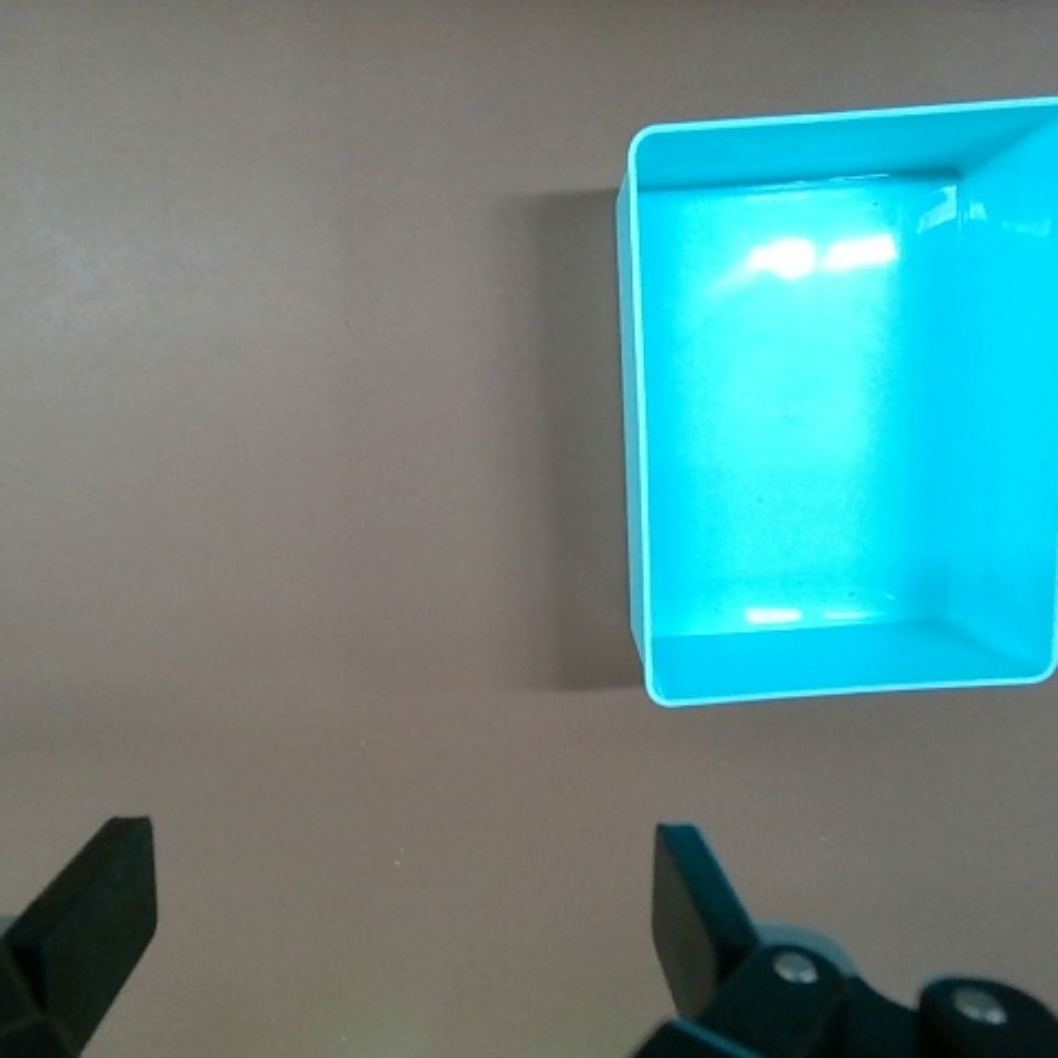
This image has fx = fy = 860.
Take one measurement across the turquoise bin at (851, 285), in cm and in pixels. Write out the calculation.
Real span ≈ 32.8 cm
Edges: (850, 114), (871, 691)
Span in the image = √((871 - 850)² + (691 - 114)²) = 577 px
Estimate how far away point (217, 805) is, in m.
0.623
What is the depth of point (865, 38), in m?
0.530
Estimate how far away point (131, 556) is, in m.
0.590
